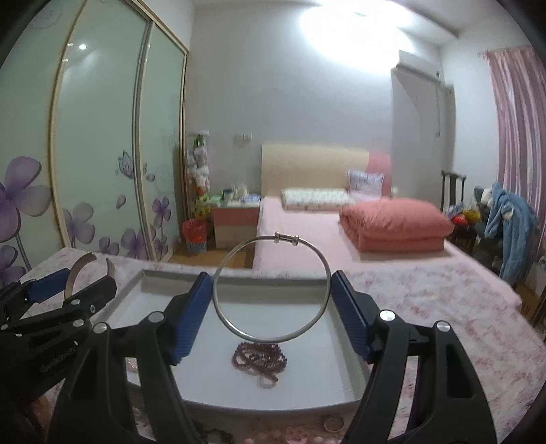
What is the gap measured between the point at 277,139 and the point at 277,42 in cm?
122.1

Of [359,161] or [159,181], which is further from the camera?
[359,161]

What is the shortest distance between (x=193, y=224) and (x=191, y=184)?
0.42 meters

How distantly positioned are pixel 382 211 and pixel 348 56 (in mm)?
2005

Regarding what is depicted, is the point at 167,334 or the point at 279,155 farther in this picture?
the point at 279,155

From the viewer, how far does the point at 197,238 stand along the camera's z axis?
1.95m

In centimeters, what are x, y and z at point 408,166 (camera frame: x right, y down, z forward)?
(170.9, -71.3, 215.3)

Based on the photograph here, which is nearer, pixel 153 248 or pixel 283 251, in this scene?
pixel 283 251

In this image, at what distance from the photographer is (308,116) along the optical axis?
2.01 m

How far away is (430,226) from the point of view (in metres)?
1.01

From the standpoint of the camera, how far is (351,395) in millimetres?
151

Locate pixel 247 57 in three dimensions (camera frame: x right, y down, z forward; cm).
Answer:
(-26.9, -183.7, 178.1)

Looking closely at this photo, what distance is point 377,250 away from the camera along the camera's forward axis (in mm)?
1101

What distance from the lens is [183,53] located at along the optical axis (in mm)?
1616

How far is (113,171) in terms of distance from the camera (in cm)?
105.8

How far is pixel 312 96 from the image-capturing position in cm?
194.3

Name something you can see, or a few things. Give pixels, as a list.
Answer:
- dark purple bead strand (260, 360)
- thin closed bangle (271, 289)

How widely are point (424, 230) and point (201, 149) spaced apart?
2.01m
